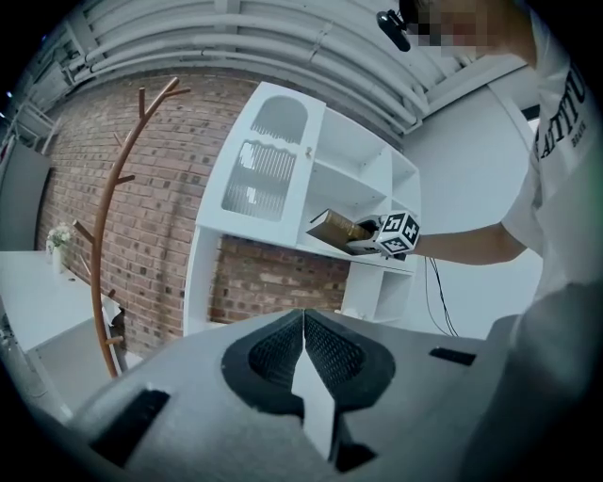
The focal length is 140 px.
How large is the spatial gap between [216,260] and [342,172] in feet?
2.279

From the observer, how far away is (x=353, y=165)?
820 millimetres

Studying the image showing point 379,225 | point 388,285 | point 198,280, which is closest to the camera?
point 379,225

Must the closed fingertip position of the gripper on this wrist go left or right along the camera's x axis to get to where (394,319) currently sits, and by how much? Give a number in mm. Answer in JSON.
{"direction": "right", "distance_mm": 485}

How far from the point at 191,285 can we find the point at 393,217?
58.0cm

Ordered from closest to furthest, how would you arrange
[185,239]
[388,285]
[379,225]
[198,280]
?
[379,225], [198,280], [185,239], [388,285]

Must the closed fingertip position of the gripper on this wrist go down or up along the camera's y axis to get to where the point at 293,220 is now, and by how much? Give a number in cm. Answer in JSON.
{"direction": "up", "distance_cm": 11.1}

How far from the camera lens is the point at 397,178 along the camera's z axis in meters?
0.832

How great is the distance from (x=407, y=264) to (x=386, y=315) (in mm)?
306

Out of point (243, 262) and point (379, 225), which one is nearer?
point (379, 225)

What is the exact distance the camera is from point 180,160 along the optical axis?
0.577m

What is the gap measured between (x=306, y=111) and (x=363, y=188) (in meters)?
0.405

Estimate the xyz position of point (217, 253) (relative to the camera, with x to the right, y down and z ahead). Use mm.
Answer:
(-415, 69, 641)

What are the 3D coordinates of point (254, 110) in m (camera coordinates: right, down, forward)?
(-0.167, -0.465, 0.392)

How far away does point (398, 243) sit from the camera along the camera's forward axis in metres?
0.283

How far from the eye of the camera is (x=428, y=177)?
0.918 m

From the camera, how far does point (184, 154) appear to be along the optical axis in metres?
0.583

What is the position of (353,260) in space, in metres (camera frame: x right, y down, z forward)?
(0.209, 0.082, 0.545)

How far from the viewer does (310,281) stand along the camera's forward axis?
79.0 centimetres

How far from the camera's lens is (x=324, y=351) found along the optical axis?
0.265 ft

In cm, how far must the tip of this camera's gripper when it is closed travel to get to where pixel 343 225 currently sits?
31.6

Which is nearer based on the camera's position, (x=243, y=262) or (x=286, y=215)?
(x=286, y=215)

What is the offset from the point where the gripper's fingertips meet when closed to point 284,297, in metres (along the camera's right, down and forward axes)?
(-0.102, 0.260, 0.632)

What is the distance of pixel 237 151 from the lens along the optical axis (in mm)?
378

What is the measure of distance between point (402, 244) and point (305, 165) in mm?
374

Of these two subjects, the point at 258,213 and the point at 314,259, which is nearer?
the point at 258,213

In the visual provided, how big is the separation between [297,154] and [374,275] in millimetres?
582
